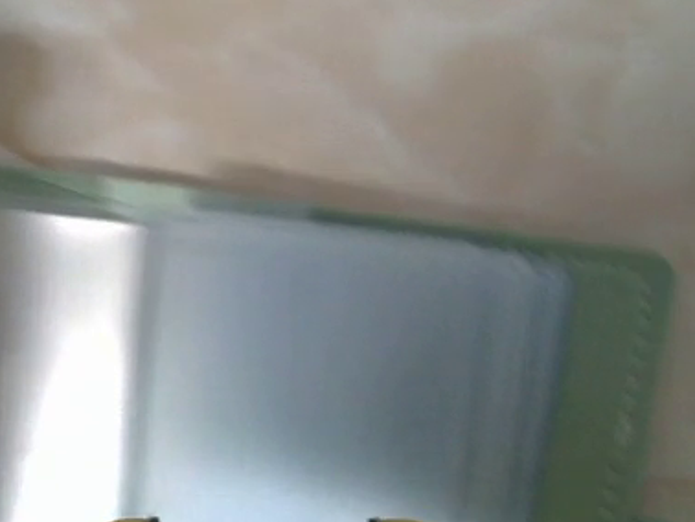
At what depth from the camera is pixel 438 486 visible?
4.81 inches

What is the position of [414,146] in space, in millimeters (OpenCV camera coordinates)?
(11, -19, 126)

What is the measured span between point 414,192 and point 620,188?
0.104ft

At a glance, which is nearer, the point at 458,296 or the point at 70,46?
the point at 458,296

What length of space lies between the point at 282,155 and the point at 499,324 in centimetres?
4.8

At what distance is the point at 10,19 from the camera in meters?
0.147

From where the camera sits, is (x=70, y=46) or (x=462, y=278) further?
(x=70, y=46)

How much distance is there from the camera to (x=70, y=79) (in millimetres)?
143

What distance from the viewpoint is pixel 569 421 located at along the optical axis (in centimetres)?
11.8

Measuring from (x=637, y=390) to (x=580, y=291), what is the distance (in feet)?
0.057

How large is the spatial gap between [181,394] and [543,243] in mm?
69

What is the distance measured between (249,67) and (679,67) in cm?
7.0

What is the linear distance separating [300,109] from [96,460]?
80mm

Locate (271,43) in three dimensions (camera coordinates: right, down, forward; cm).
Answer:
(-1.4, -4.0, 13.2)

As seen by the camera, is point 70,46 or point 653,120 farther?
point 70,46

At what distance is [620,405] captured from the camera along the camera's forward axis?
4.59 inches

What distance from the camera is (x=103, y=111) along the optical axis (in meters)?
0.142

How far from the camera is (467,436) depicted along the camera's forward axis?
0.120 m

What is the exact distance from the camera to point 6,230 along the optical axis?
143mm

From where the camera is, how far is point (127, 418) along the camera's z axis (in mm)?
136

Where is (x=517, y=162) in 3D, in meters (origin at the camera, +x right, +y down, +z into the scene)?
(0.027, -0.016, 0.121)
